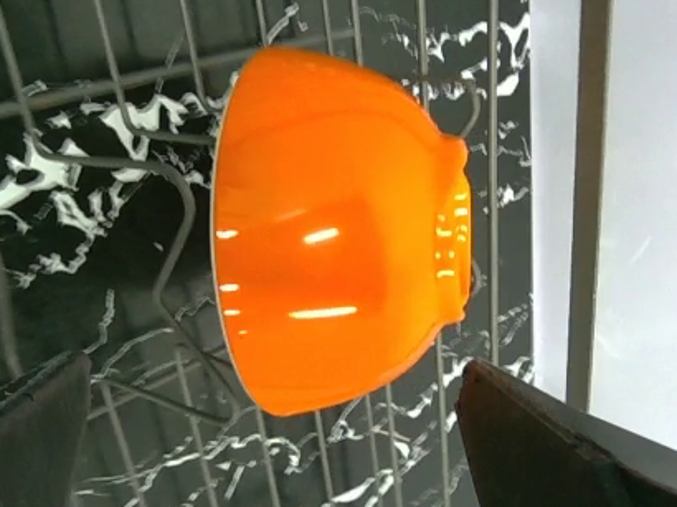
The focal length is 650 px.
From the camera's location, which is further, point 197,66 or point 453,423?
point 453,423

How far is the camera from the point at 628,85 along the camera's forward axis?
1.155ft

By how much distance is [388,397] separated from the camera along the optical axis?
14.41 inches

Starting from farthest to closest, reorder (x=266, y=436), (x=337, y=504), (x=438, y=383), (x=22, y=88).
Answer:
(x=438, y=383), (x=337, y=504), (x=266, y=436), (x=22, y=88)

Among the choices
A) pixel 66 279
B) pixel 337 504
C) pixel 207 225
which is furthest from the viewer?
pixel 337 504

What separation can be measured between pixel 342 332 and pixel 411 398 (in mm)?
211

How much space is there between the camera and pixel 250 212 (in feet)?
0.547

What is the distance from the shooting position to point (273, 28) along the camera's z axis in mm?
267

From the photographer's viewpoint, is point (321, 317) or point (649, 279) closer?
point (321, 317)

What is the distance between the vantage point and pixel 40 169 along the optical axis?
8.55 inches

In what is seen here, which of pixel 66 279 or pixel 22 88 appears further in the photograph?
pixel 66 279

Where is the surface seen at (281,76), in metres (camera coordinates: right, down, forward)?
(-0.016, -0.049, 0.182)

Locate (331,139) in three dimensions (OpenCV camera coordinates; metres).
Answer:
(-0.002, -0.030, 0.176)

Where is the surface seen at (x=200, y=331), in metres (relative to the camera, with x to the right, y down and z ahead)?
(-0.060, 0.034, 0.276)

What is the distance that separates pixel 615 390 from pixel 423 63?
24.7 cm

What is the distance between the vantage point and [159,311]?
0.260 m

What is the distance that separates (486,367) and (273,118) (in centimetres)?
8.5

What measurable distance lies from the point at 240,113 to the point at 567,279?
31.1cm

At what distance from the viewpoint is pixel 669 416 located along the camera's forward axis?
1.325 feet

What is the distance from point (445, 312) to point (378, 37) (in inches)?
6.02

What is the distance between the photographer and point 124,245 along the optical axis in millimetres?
244

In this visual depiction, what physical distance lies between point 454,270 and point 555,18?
0.756ft

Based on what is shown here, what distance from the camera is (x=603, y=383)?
43.2 centimetres
